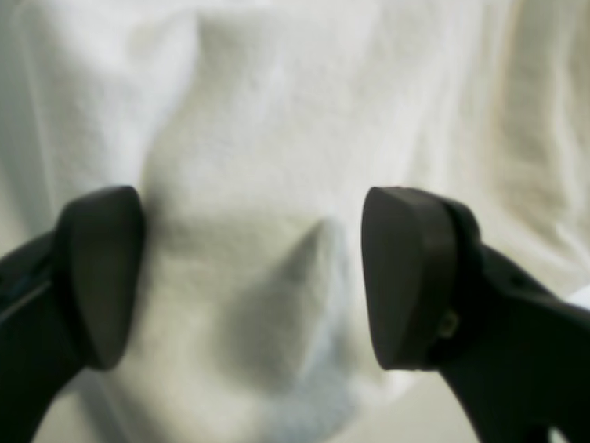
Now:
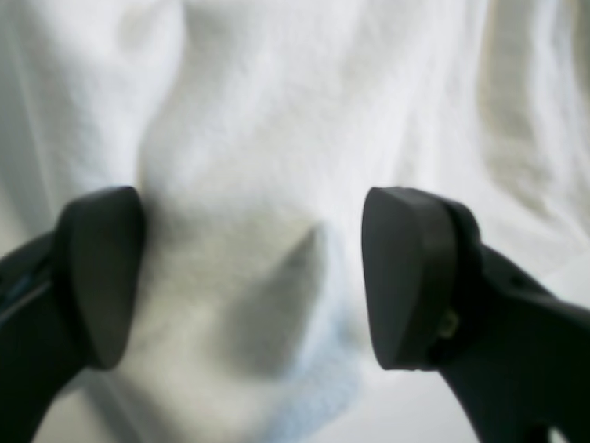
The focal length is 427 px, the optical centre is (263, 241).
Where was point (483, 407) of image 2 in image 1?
on the gripper
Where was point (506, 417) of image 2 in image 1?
on the gripper
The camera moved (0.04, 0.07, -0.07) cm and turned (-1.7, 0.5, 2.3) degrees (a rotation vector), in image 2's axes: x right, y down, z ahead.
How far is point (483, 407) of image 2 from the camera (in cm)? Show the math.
In image 1: it moves with the camera, so can't triangulate
Estimated depth ≈ 7.7 cm
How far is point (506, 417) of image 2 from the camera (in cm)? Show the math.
In image 1: it moves with the camera, so can't triangulate
Estimated depth ≈ 7.2 cm
